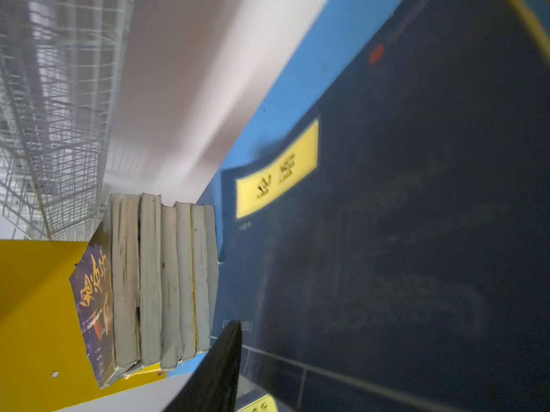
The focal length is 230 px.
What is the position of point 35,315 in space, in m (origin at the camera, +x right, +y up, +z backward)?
(-0.305, -0.130, -0.320)

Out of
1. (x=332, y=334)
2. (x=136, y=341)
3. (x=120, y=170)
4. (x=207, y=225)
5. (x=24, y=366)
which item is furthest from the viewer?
(x=120, y=170)

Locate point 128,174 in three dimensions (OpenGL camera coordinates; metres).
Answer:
(-0.338, 0.069, -0.556)

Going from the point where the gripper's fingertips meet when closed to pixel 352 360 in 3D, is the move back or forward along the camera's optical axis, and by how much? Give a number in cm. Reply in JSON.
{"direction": "back", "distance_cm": 2.2}

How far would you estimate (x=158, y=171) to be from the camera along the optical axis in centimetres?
55.8

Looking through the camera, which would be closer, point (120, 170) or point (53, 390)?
point (53, 390)

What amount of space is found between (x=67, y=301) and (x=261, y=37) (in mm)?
430

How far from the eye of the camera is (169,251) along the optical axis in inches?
9.30

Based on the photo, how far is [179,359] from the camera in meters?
0.205

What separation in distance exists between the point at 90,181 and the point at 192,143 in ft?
0.695

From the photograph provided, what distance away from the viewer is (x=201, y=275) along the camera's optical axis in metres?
0.244

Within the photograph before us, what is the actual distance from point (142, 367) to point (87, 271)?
191mm

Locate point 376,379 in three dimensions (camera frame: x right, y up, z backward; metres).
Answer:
(0.028, -0.044, -0.063)

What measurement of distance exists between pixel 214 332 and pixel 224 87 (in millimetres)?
322

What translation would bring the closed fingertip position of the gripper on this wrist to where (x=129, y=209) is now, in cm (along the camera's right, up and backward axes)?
(-14.7, 4.5, -14.2)

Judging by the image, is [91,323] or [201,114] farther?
[201,114]

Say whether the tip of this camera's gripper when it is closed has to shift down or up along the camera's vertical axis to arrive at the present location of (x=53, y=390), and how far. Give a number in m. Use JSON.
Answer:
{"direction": "down", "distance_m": 0.159}

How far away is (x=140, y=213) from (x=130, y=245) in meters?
0.031

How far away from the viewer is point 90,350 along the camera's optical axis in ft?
1.063

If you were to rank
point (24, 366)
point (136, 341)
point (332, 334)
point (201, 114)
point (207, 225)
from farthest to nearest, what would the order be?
1. point (201, 114)
2. point (24, 366)
3. point (207, 225)
4. point (136, 341)
5. point (332, 334)

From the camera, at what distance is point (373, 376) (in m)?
0.064

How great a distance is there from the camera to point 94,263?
0.990ft

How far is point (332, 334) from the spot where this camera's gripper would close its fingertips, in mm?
27

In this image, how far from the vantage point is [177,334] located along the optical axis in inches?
8.27

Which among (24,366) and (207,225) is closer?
(207,225)

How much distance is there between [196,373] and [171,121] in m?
0.430

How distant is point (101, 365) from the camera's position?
0.308 meters
